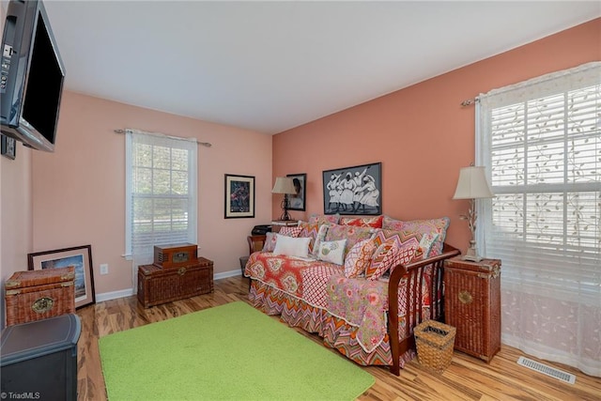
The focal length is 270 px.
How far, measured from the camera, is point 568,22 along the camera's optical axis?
1.89 m

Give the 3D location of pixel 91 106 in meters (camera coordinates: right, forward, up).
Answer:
(-2.44, 3.13, 1.10)

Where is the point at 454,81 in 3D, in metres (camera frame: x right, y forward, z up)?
(1.46, 2.54, 1.13)

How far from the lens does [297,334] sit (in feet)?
7.82

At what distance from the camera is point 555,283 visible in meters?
1.99

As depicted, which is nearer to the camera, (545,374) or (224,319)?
(545,374)

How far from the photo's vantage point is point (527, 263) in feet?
6.97

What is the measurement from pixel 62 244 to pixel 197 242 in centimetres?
150

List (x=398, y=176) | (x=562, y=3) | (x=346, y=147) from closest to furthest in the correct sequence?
(x=562, y=3) < (x=398, y=176) < (x=346, y=147)

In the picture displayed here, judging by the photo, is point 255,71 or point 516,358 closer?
point 516,358

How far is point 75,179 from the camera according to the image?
3.03m

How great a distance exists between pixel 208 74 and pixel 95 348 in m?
2.56

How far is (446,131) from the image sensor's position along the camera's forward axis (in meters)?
2.59

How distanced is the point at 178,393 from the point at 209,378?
0.66 feet

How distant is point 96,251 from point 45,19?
2.68m

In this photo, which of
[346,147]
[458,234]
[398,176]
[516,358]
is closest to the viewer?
[516,358]

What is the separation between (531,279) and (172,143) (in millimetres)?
4147

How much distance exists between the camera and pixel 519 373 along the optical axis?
6.07 feet

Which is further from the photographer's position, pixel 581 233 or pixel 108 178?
pixel 108 178

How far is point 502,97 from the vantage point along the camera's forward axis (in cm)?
223

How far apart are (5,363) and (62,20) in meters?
2.07

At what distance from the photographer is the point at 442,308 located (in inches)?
92.1

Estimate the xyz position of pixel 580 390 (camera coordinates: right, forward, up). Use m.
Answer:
(1.76, 1.68, -1.19)
